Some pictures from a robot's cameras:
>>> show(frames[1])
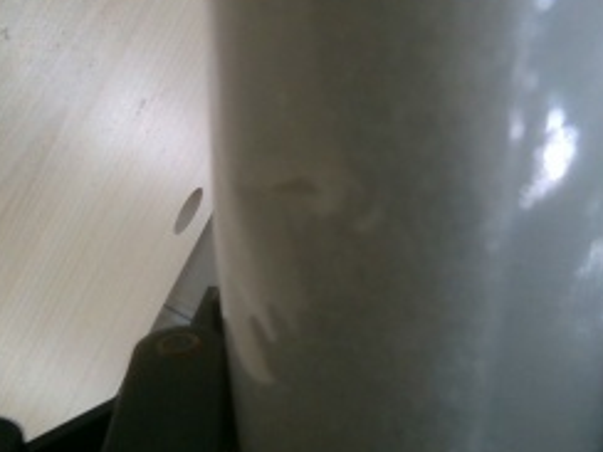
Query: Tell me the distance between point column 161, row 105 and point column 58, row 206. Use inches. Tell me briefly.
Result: About 3.8 inches.
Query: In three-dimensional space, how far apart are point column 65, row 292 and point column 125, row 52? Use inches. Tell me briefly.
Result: Straight line: 6.3 inches.
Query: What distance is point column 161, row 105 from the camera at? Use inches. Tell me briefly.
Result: About 13.6 inches from the camera.
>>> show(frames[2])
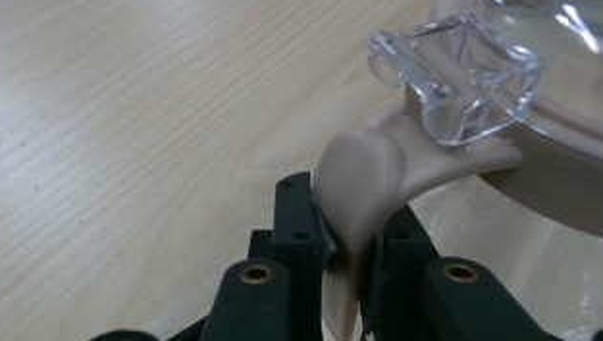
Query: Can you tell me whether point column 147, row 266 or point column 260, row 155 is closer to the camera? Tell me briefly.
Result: Point column 147, row 266 is closer to the camera.
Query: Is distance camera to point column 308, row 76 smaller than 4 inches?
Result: No.
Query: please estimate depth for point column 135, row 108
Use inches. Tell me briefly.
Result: Close to 8.7 inches.
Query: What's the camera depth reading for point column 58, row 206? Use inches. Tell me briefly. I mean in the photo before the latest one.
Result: I'd say 11.3 inches.
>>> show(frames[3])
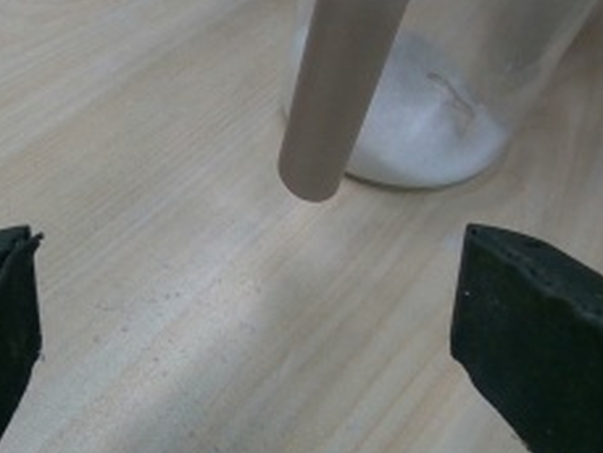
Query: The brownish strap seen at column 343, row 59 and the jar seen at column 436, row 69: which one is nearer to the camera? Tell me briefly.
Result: Closer: the brownish strap
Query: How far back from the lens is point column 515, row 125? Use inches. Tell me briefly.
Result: About 7.9 inches from the camera.
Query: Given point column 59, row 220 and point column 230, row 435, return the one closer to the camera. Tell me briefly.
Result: Point column 230, row 435 is nearer the lens.
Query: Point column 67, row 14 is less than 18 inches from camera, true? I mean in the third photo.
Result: Yes.
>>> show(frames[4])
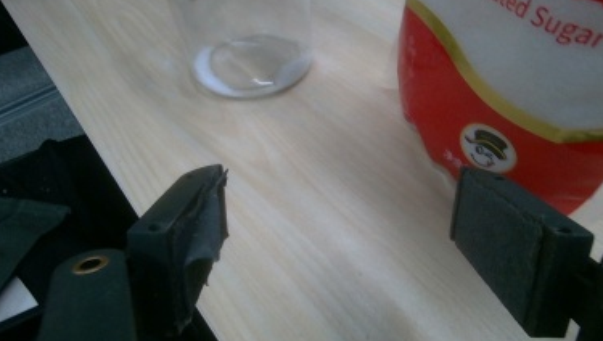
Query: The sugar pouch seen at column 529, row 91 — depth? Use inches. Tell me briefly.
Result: About 4.2 inches from the camera.
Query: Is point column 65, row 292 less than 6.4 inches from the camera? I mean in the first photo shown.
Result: No.
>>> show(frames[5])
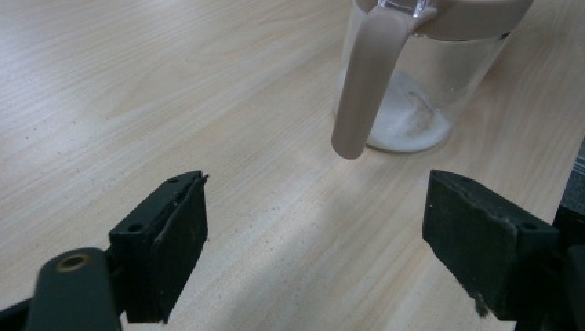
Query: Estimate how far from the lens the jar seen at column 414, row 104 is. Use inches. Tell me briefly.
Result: Depth: 6.3 inches.
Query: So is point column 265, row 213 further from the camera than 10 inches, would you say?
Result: No.
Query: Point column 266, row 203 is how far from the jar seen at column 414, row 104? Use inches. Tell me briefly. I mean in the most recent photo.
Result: About 3.8 inches.
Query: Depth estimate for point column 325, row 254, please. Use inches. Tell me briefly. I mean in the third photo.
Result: Looks like 6.9 inches.
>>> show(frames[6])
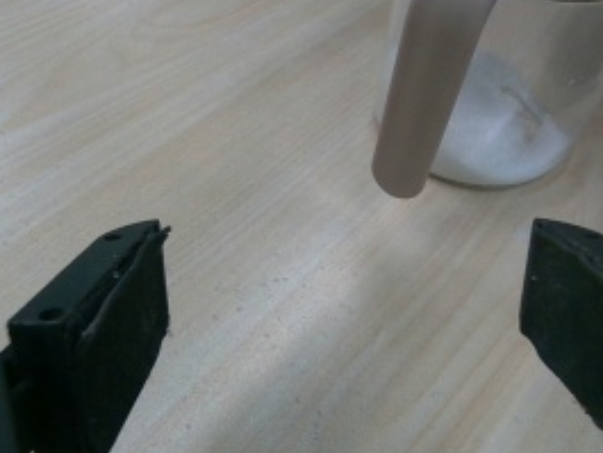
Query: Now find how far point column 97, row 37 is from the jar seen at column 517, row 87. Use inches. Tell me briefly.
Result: It comes to 7.5 inches.
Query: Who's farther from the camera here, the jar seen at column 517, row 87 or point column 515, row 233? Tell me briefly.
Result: Looks like point column 515, row 233.
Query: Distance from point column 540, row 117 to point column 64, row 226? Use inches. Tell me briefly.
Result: They're about 6.5 inches apart.
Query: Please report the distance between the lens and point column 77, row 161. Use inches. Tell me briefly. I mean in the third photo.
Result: Approximately 7.0 inches.
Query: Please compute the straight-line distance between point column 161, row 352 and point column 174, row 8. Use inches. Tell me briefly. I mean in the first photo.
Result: I get 10.6 inches.
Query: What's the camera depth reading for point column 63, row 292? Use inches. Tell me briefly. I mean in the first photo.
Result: Estimated at 13.6 inches.
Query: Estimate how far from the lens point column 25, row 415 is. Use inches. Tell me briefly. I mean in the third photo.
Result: 5.1 inches, roughly.
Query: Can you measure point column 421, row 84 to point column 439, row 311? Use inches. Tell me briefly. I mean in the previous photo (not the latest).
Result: My estimate is 4.2 inches.
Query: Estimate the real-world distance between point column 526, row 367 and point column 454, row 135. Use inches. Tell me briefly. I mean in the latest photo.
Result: Around 3.1 inches.
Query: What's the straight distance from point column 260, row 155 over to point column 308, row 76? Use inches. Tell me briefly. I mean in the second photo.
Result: Just about 2.3 inches.
